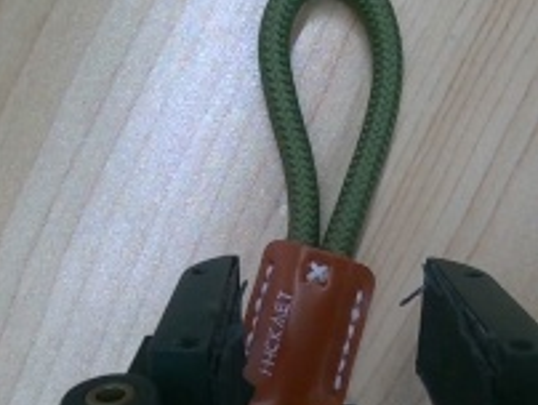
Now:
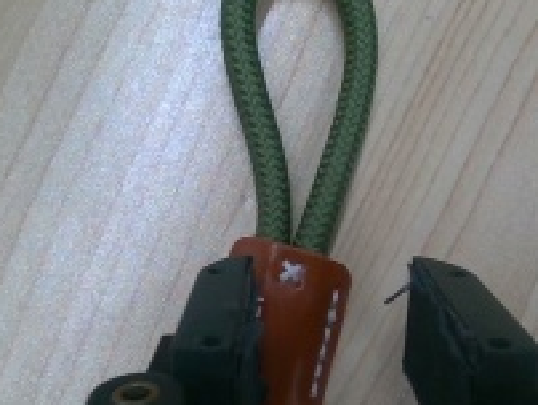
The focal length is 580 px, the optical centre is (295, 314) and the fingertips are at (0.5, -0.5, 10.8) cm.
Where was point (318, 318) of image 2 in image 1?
[342, 316]
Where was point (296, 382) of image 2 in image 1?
[323, 374]
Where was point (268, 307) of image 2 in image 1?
[295, 304]
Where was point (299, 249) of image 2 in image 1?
[325, 251]
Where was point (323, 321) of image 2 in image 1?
[347, 318]
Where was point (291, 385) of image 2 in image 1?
[317, 376]
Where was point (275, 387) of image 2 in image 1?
[299, 379]
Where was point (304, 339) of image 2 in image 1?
[329, 335]
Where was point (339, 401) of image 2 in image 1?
[364, 392]
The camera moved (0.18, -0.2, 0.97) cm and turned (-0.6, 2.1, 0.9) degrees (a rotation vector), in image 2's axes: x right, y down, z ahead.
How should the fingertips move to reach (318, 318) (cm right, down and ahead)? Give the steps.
Same point in image 1: (342, 316)
Lens distortion: small
With the camera's turn undone = (342, 316) rotated by (0.6, -2.1, -0.9) degrees = (321, 309)
Disparity in y = 309 − 318 = -9 px, too small to triangulate
Depth by eye ≈ 11.4 cm
Right of the camera = (x − centre x) × depth ÷ focal length = (318 − 295) × 11.4 ÷ 580 = 0.5 cm
Down from the camera = (y − centre y) × depth ÷ focal length = (318 − 314) × 11.4 ÷ 580 = 0.1 cm
From the fingertips = (right, down, depth) − fingertips = (0.5, 0.1, 11.4) − (0.5, -0.5, 10.8) = (0.0, 0.6, 0.6) cm
Is that point where the fingertips would close? yes
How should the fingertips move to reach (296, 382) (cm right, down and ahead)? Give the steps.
Same point in image 1: (323, 374)
Lens distortion: small
With the camera's turn undone = (323, 374) rotated by (0.6, -2.1, -0.9) degrees = (303, 368)
Disparity in y = 368 − 382 = -14 px
Pixels from centre = 368 − 314 = 54 px
Depth = (focal length × move down − pixels from centre × move ahead) ÷ disparity = (580 × (-0.2) − 54 × 0.97) ÷ (-14) = (-116 − 52.38) ÷ (-14) = -168.38 ÷ (-14) = 12.0 cm
Right of the camera = (x − centre x) × depth ÷ focal length = (296 − 295) × 12.0 ÷ 580 = 0.0 cm
Down from the camera = (y − centre y) × depth ÷ focal length = (382 − 314) × 12.0 ÷ 580 = 1.4 cm
From the fingertips = (right, down, depth) − fingertips = (0.0, 1.4, 12.0) − (0.5, -0.5, 10.8) = (-0.5, 1.9, 1.2) cm
Is that point where the fingertips would close? no
